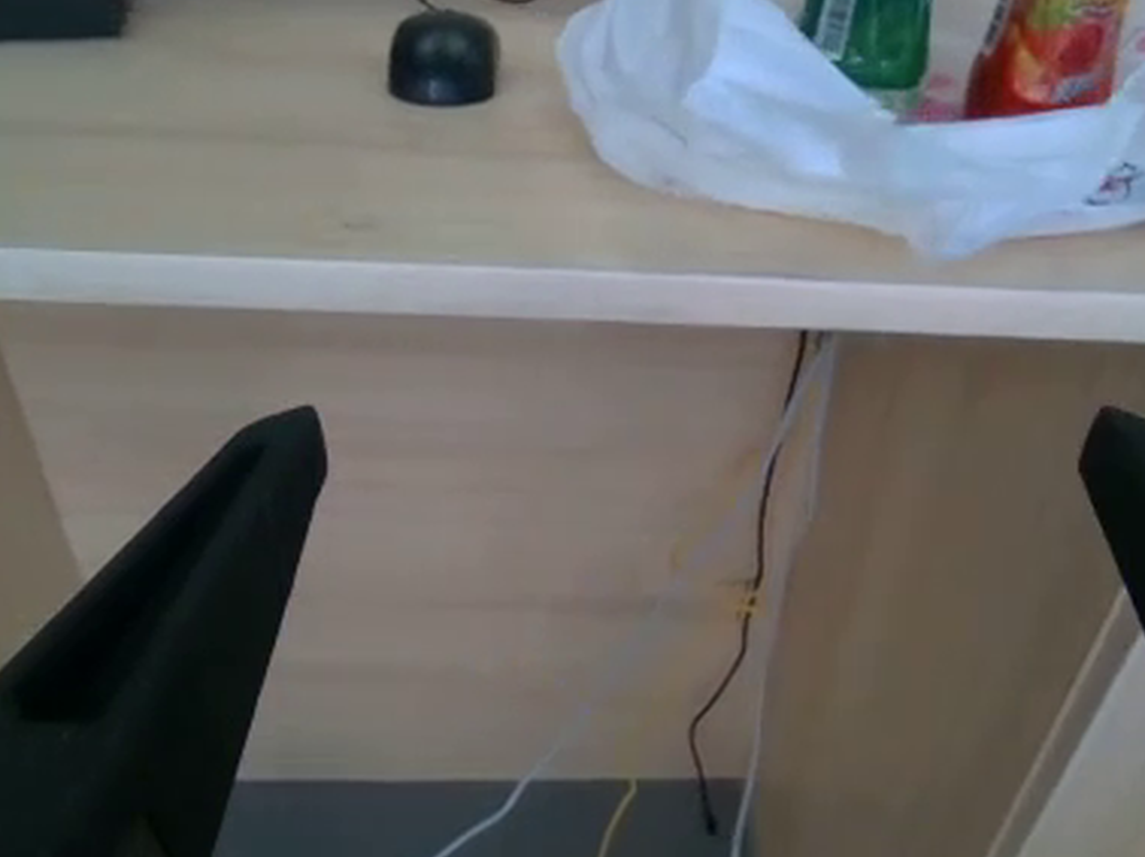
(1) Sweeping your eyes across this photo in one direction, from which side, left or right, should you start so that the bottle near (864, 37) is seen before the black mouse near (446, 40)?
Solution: Right
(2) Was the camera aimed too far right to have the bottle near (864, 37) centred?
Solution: No
